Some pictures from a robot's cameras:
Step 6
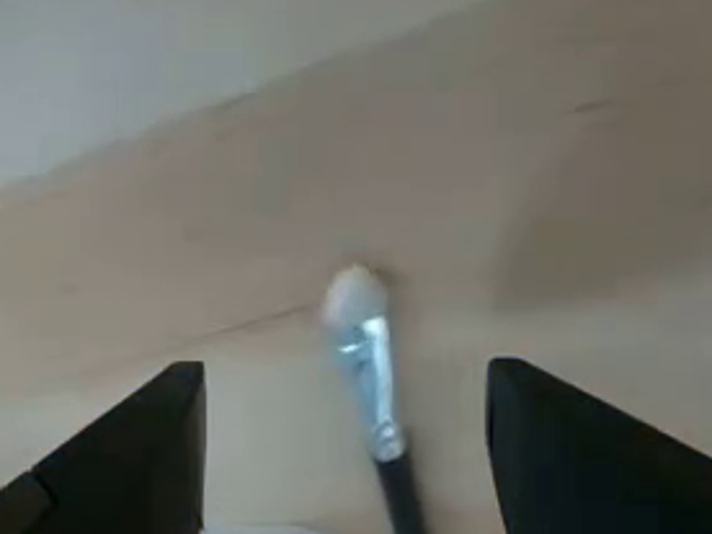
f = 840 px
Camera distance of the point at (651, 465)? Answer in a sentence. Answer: The point at (651, 465) lies at roughly 0.078 m from the camera.
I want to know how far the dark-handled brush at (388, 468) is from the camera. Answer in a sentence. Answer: The depth of the dark-handled brush at (388, 468) is 0.148 m.
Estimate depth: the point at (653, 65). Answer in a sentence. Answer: The point at (653, 65) is at a depth of 0.090 m.
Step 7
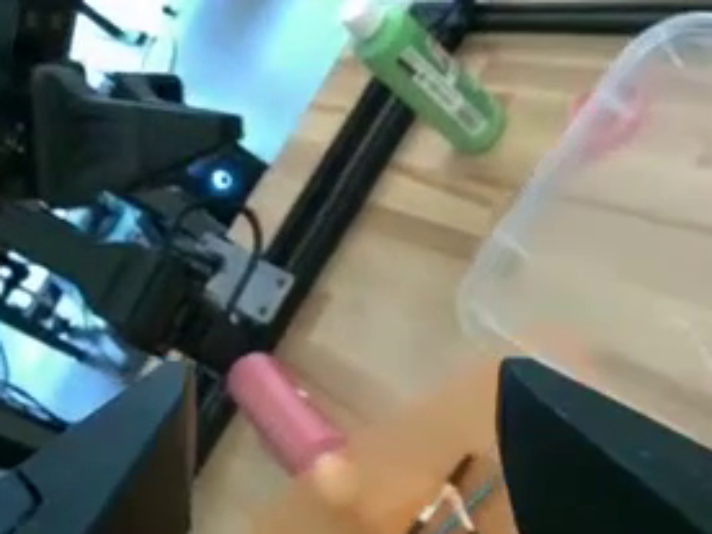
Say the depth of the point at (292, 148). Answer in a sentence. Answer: The picture puts the point at (292, 148) at a depth of 0.901 m.
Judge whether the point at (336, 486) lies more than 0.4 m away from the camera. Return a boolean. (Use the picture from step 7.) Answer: true
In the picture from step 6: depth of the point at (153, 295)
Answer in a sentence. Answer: The point at (153, 295) has a depth from the camera of 0.129 m.
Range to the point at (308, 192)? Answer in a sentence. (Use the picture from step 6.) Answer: The camera is separated from the point at (308, 192) by 0.109 m.
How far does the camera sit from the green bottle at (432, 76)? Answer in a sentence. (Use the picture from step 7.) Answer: The green bottle at (432, 76) sits 0.643 m from the camera.
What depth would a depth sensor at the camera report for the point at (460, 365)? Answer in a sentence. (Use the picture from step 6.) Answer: Looking through the camera, the point at (460, 365) is about 0.127 m away.
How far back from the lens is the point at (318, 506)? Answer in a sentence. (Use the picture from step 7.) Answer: Seen from the camera, the point at (318, 506) lies at a depth of 0.585 m.
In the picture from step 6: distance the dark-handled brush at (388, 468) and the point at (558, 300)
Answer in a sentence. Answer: From the dark-handled brush at (388, 468) to the point at (558, 300) it is 0.050 m.
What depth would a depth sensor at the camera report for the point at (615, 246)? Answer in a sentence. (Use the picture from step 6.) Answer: The point at (615, 246) has a depth from the camera of 0.107 m.
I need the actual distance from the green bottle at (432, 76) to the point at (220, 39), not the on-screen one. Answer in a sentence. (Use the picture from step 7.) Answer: The real-world distance between the green bottle at (432, 76) and the point at (220, 39) is approximately 2.975 m.
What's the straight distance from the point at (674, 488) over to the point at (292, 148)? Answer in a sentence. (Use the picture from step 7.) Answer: A straight line from the point at (674, 488) to the point at (292, 148) would be 0.845 m long.
